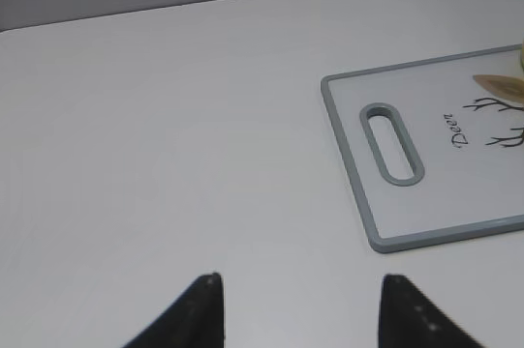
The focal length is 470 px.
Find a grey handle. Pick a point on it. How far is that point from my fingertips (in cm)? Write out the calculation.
Where the fingertips would meet: at (301, 312), depth ≈ 12.0 cm
Grey handle: at (372, 110), depth ≈ 48.7 cm
Ahead = object depth − fingertip depth = 48.7 − 12.0 = 36.7 cm
Right of the fingertips ≈ 8.0 cm
Down from the fingertips ≈ -10.8 cm
Total distance = √(ahead² + right² + down²) = √(36.7² + 8.0² + (-10.8)²) = 39.1 cm
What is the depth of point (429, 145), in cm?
45.0
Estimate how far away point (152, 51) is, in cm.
58.7
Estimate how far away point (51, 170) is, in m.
0.47
